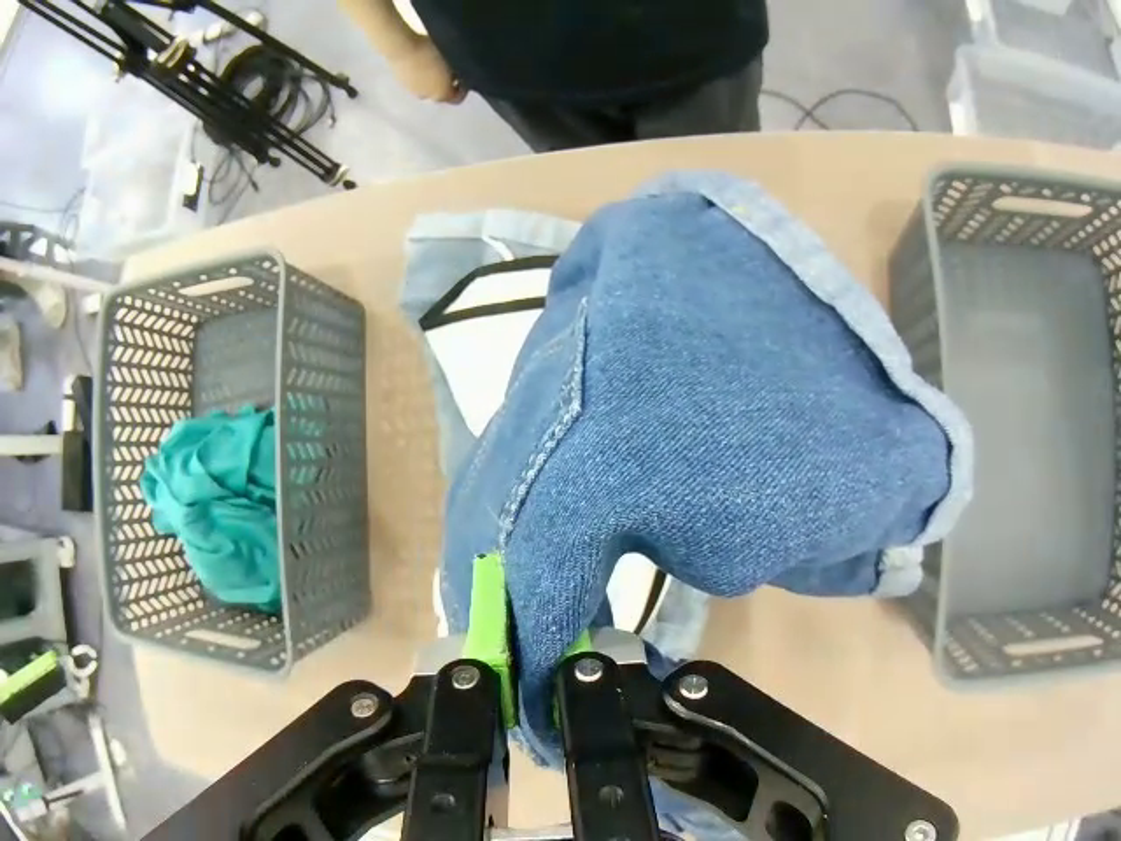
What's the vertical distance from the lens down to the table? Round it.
18 inches.
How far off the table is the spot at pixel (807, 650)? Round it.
0 inches.
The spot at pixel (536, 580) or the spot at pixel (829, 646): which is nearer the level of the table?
The spot at pixel (829, 646).
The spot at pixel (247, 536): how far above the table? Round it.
3 inches.
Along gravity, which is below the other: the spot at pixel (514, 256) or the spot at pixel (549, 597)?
The spot at pixel (514, 256).
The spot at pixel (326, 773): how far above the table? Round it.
15 inches.
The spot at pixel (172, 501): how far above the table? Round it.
5 inches.
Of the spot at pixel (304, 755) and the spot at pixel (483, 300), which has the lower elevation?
The spot at pixel (483, 300).
